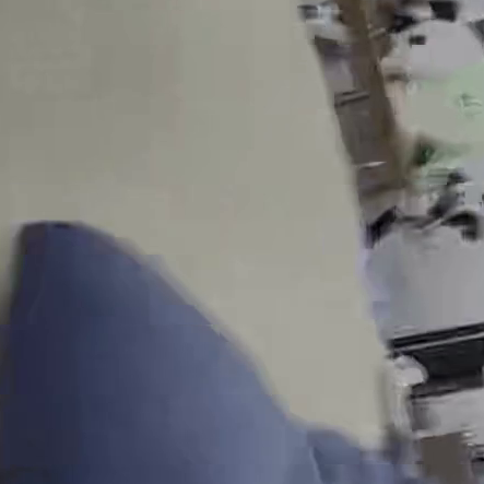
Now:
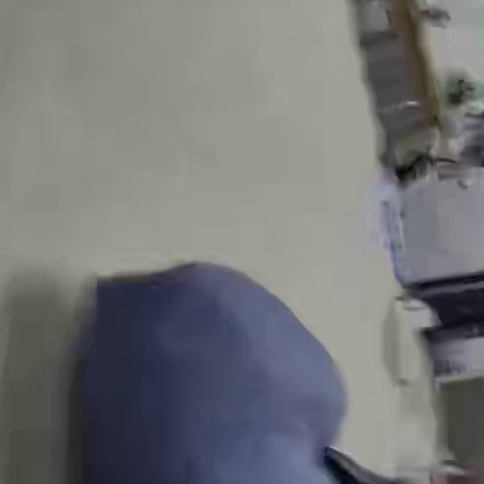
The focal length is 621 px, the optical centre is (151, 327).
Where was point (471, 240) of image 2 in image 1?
[440, 298]
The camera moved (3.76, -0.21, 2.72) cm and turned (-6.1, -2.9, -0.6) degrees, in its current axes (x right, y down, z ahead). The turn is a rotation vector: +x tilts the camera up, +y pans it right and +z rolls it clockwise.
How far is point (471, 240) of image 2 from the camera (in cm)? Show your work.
Match in image 1: (440, 298)
Lens distortion: too large to triangulate
Depth by eye ~ 468.0 cm
